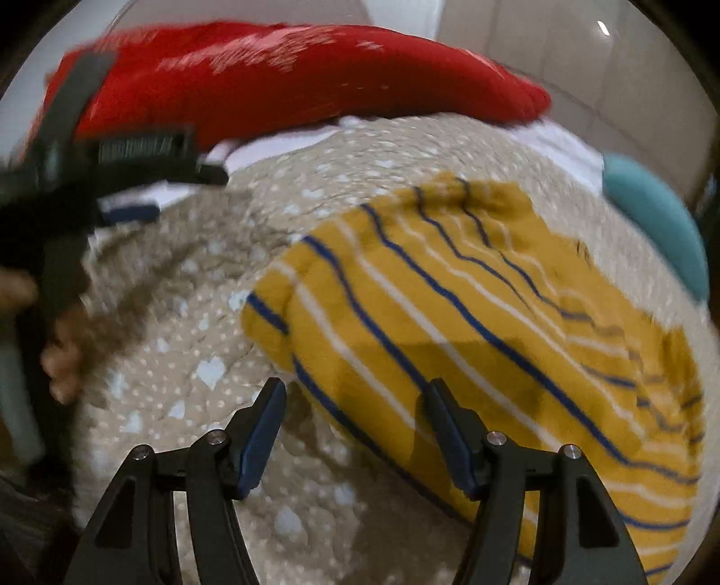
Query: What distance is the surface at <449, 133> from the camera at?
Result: 12.4in.
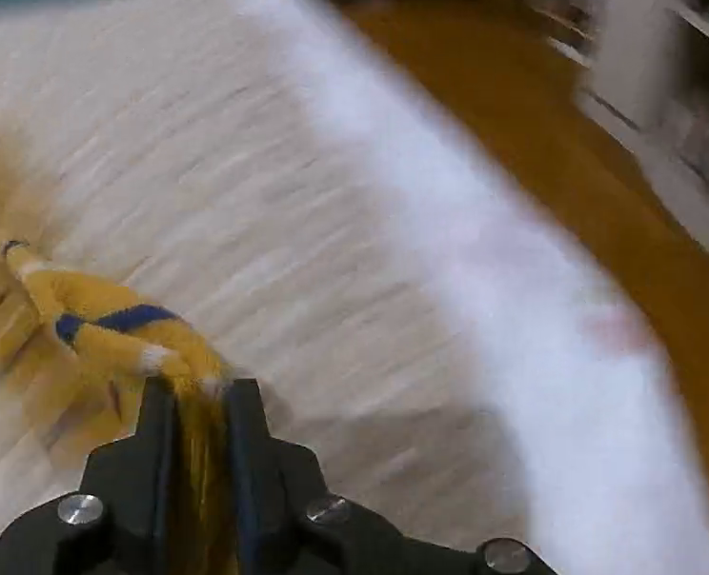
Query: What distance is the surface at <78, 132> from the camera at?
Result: 14.8in.
